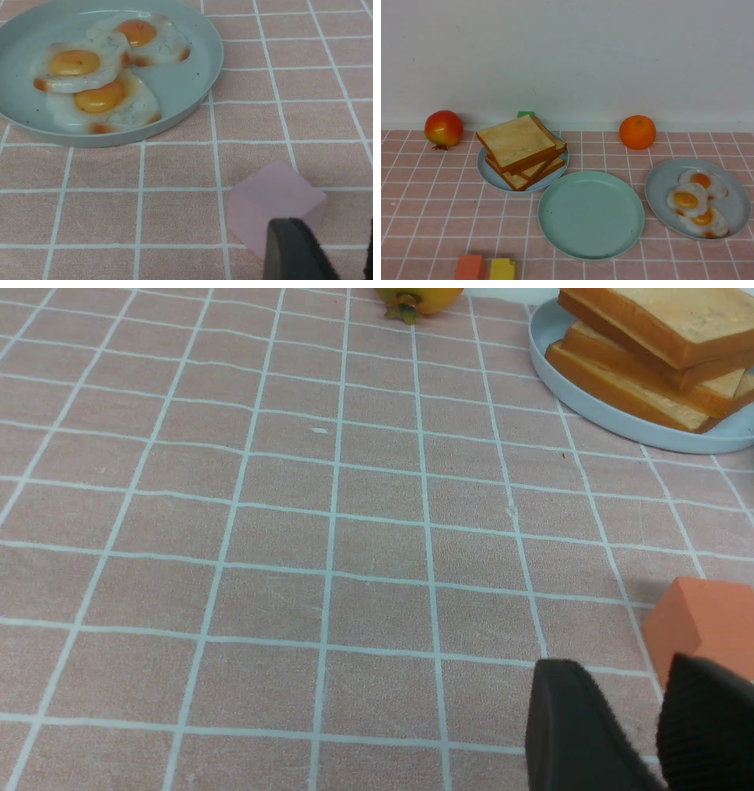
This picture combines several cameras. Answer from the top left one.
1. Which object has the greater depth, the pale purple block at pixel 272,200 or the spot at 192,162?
Comparing the spot at 192,162 and the pale purple block at pixel 272,200, the more distant object is the spot at 192,162.
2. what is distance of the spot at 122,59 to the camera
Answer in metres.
The distance from the camera to the spot at 122,59 is 0.358 m.
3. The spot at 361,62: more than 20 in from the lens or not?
No
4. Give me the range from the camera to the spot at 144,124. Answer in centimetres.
Looking through the camera, the spot at 144,124 is about 32.0 cm away.
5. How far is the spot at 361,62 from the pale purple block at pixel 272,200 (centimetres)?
The spot at 361,62 and the pale purple block at pixel 272,200 are 19.1 cm apart.
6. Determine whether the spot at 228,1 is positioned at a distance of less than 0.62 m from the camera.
Yes
